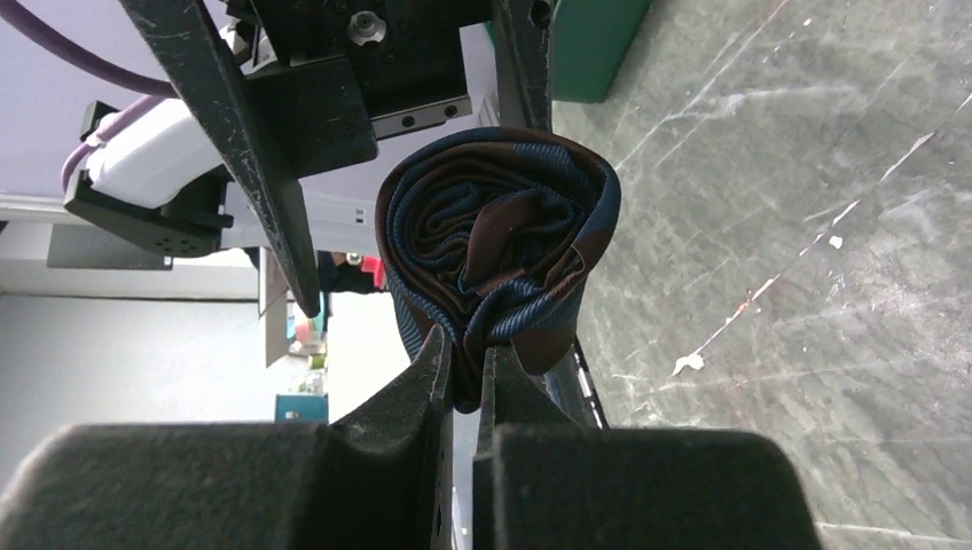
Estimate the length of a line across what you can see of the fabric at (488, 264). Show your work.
Physical size ~ 6.2 cm
Edges: (376, 223), (580, 299)
Size in the image = sqrt((580 - 376)**2 + (299 - 223)**2) = 218 px
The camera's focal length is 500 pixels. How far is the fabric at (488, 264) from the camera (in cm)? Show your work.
Depth = focal length * physical size / size in the image = 500 * 6.2 / 218 = 14.2 cm
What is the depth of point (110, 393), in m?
2.709
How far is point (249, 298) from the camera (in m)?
3.228
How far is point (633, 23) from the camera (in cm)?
42.4
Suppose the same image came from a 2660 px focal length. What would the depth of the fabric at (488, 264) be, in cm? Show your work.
Depth = focal length * physical size / size in the image = 2660 * 6.2 / 218 = 75.7 cm
